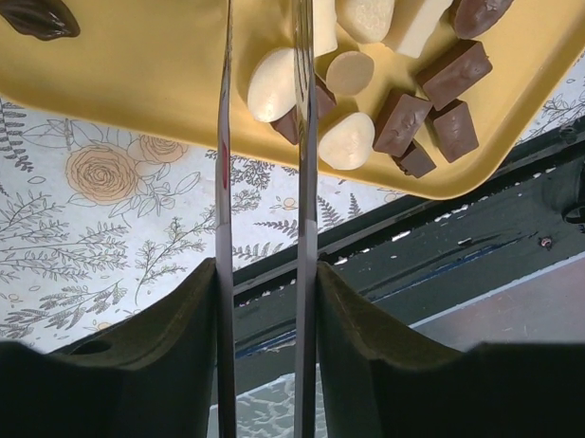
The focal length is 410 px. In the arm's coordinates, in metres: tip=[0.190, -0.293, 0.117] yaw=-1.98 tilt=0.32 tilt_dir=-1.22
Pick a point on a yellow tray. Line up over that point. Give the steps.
Yellow tray: at (129, 77)
Going straight down, the gripper lands at: (269, 266)
Gap right in the image ~ -0.046 m
Gap up in the image ~ 0.038 m
Image right, in the arm's axes = (cos(yaw), sin(yaw)) = (cos(-1.98), sin(-1.98)) = (-0.398, -0.917)
Image up, in the arm's axes = (-sin(yaw), cos(yaw)) = (0.917, -0.398)
Move = gap right * image right + gap up * image up = -0.046 * (-0.398, -0.917) + 0.038 * (0.917, -0.398) = (0.053, 0.027) m
New position = tip + move = (0.190, -0.293) + (0.053, 0.027) = (0.243, -0.266) m
Length of the move = sqrt(0.053**2 + 0.027**2) = 0.059 m
Lined up to begin with (within 0.02 m)? 0.059 >= 0.02, so no
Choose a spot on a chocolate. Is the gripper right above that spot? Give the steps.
Chocolate: at (452, 73)
Going straight down, the gripper lands at: (269, 266)
Gap right in the image ~ 0.120 m
Gap up in the image ~ 0.036 m
Image right, in the arm's axes = (cos(yaw), sin(yaw)) = (cos(-1.98), sin(-1.98)) = (-0.398, -0.917)
Image up, in the arm's axes = (-sin(yaw), cos(yaw)) = (0.917, -0.398)
Move = gap right * image right + gap up * image up = 0.120 * (-0.398, -0.917) + 0.036 * (0.917, -0.398) = (-0.015, -0.124) m
New position = tip + move = (0.190, -0.293) + (-0.015, -0.124) = (0.175, -0.417) m
Length of the move = sqrt((-0.015)**2 + (-0.124)**2) = 0.125 m
Lined up (within 0.02 m)? 0.125 >= 0.02, so no
